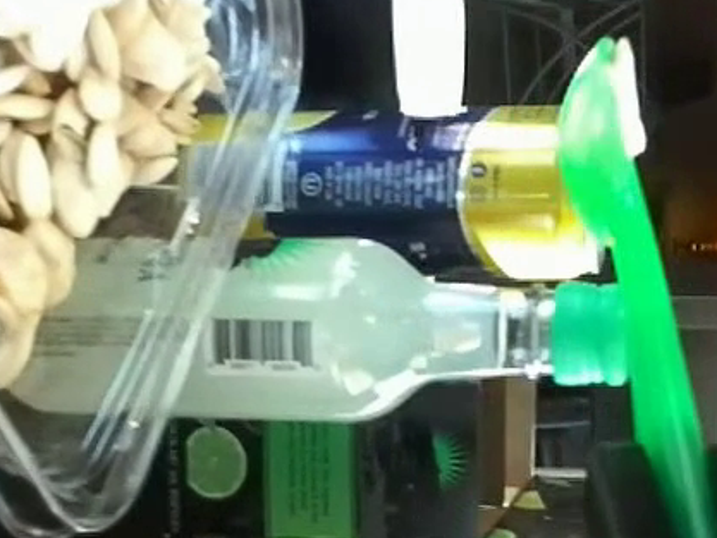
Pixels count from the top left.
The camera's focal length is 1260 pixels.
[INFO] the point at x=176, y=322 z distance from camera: 11.8 in
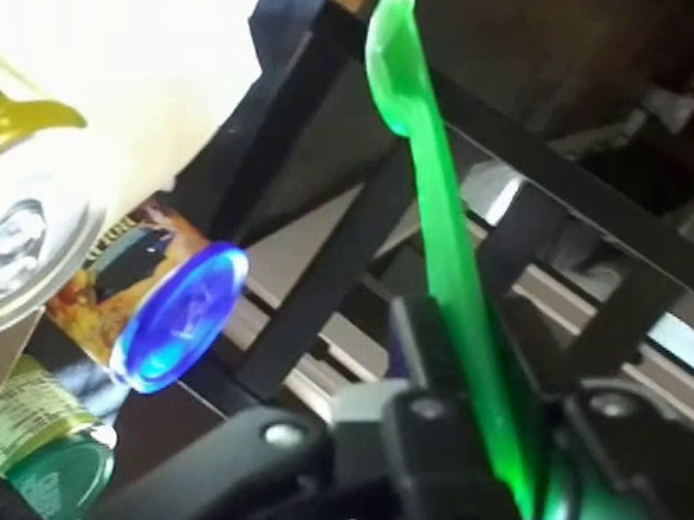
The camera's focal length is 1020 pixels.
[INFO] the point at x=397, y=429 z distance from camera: 4.9 in
